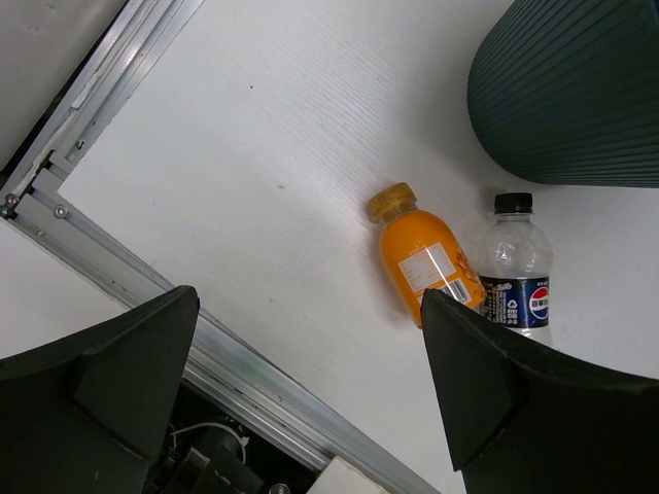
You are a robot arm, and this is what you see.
Please compute the straight-line distance between point column 480, row 112 and point column 274, row 167. Use millimetres. No need to be exact.
=> Somewhere around 182 millimeters.
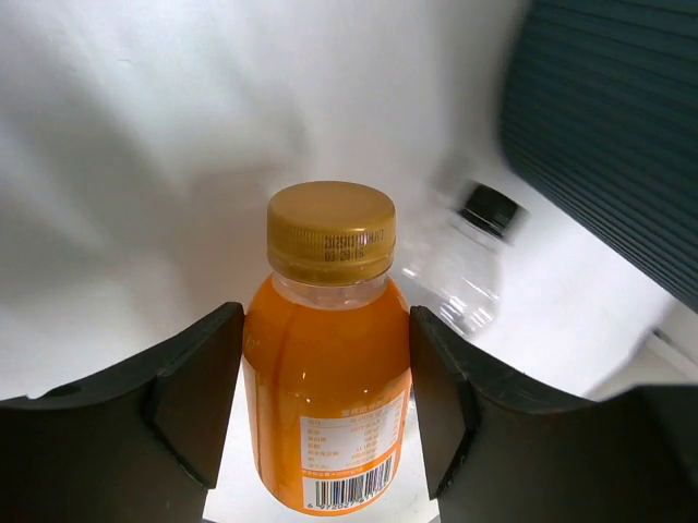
Please compute the straight-line distance between point column 216, row 287 and point column 247, row 497. Use millimetres. No need to be exact.
=> Somewhere around 228 millimeters.
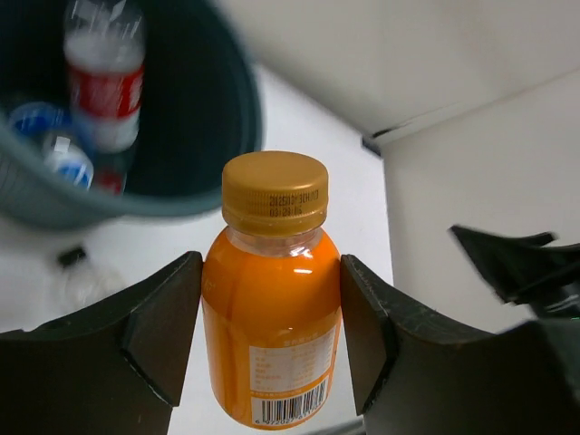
Please compute the straight-line distance between point column 222, row 130 and point column 55, row 36. Use millimetres. No need to be exact.
=> Somewhere around 174 millimeters.
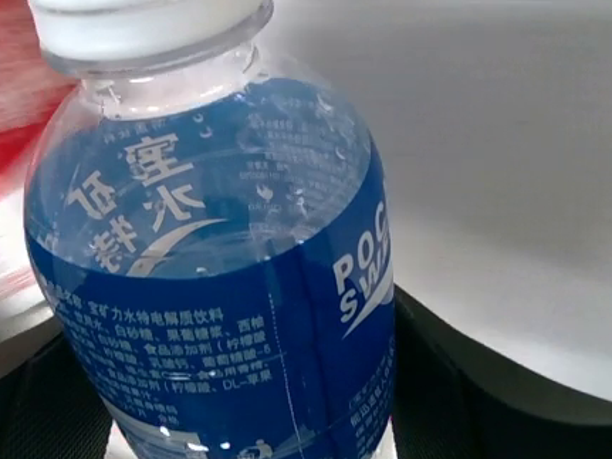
Please compute the straight-line distance between point column 291, row 54 and point column 178, row 419. Use millimetres. No need to be exact.
=> Somewhere around 97 millimeters.
